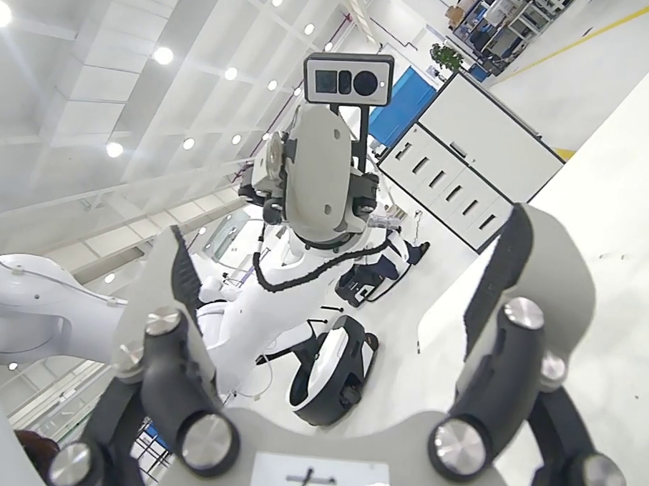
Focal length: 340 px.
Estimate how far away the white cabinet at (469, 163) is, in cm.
204.0
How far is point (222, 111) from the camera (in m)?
5.445
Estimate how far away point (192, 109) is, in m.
4.826
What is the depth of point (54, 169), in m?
3.689
